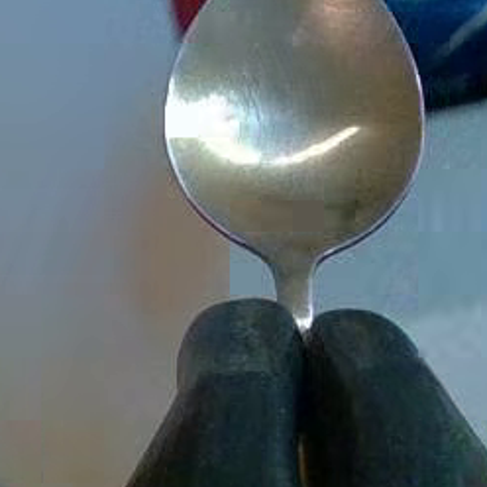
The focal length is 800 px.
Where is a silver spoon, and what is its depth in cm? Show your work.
Position in the image: (293, 112)
Edges: (202, 7), (390, 213)
Size in the image = sqrt((390 - 202)^2 + (213 - 7)^2) = 279 px
True size: about 4.7 cm
Depth = focal length * true size / size in the image = 800 * 4.7 / 279 = 13.5 cm
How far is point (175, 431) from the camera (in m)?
0.072
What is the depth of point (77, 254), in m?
0.235
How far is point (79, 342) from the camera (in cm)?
25.0
